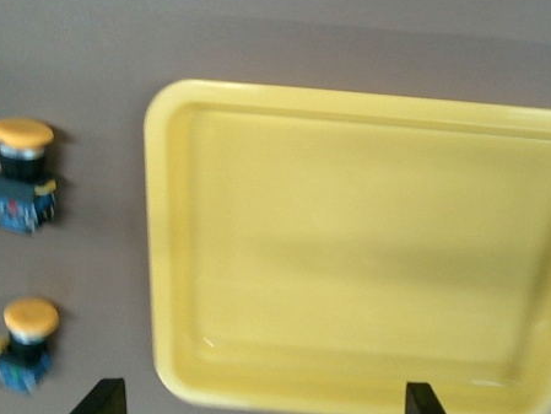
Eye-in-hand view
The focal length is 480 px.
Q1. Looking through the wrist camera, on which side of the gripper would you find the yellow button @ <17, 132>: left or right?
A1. left

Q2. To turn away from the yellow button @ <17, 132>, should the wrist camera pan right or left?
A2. right

